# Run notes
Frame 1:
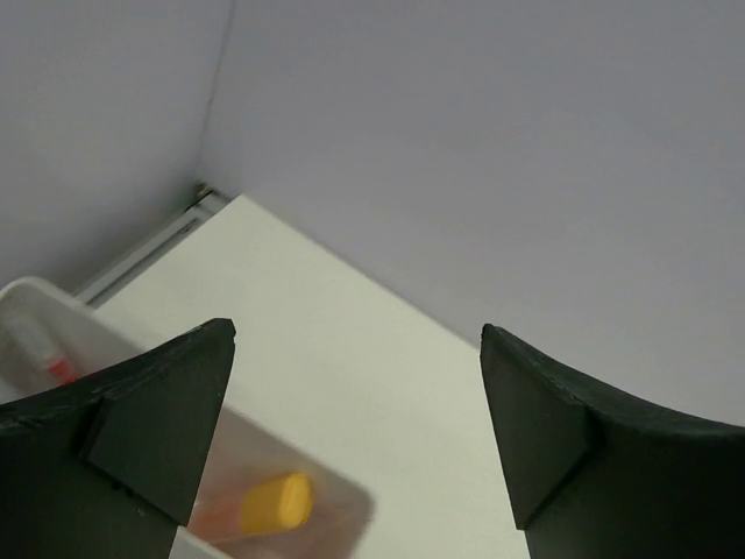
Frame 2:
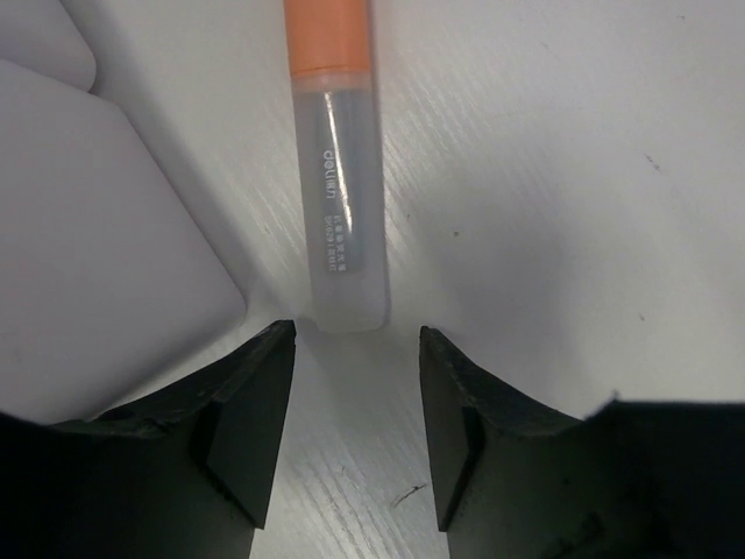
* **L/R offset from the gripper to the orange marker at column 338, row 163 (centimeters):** left by 0.5
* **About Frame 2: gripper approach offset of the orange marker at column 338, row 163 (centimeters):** 3.5
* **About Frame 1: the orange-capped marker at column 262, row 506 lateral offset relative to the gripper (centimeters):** left by 4.4
